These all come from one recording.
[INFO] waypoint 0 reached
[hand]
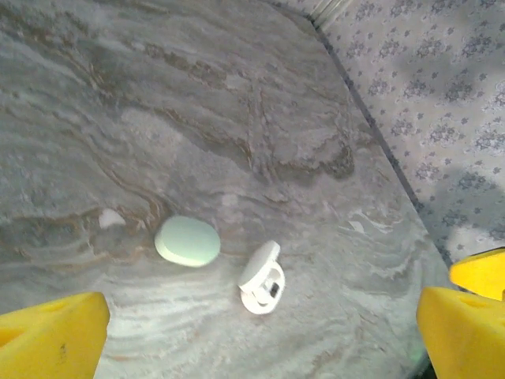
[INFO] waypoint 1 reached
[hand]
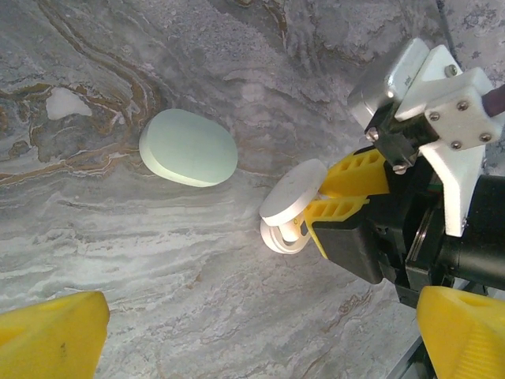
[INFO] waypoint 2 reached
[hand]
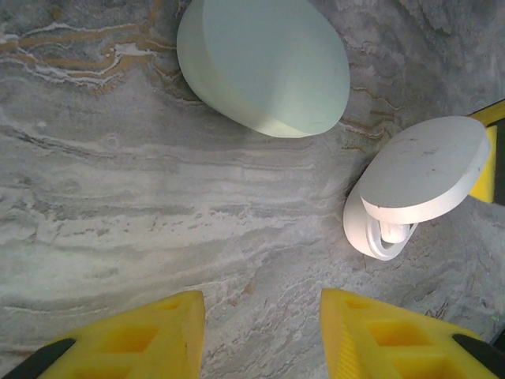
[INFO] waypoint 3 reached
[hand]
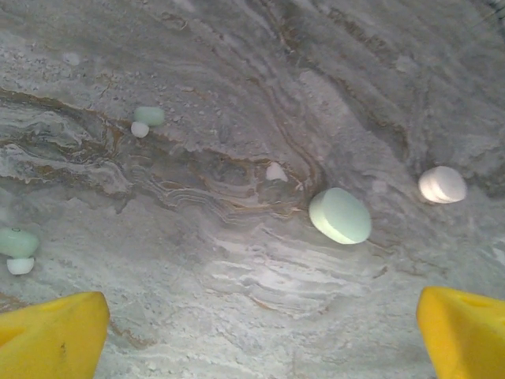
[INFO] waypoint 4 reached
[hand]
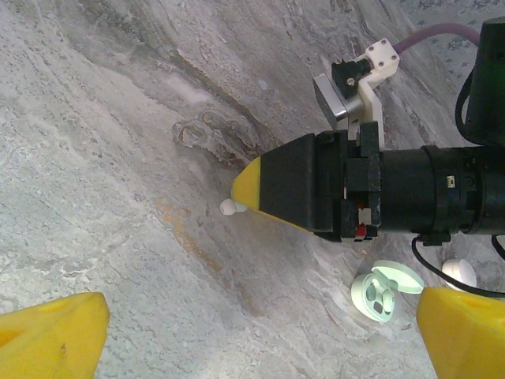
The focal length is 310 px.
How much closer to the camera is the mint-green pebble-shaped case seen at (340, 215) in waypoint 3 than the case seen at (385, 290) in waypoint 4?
57mm.
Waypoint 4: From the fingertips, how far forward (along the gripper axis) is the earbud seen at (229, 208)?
143mm.
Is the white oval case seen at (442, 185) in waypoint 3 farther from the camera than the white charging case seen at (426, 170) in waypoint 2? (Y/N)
Y.
